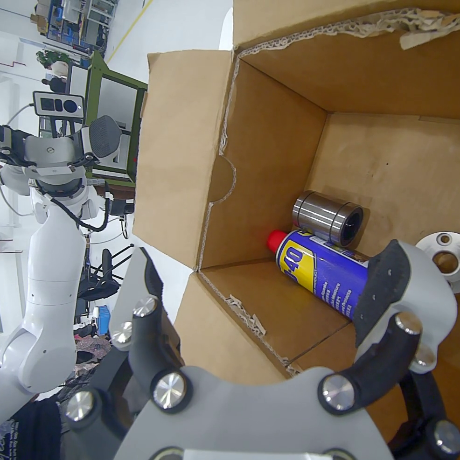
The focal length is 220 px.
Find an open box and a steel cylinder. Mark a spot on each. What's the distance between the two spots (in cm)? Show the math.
Open box: at (272, 141), depth: about 25.4 cm
Steel cylinder: at (325, 217), depth: about 24.9 cm
Difference across the image: about 10.6 cm
Depth difference = 25.4 - 24.9 = 0.5 cm
Straight-line distance = sqrt(difference across the image^2 + depth difference^2) = sqrt(10.6^2 + 0.5^2) = 10.6 cm
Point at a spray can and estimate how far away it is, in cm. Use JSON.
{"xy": [324, 276], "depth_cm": 24.0}
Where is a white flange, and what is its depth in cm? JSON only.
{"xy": [449, 261], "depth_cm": 20.0}
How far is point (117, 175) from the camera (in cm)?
174.0
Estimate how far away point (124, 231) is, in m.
3.390
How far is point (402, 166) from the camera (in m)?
0.235
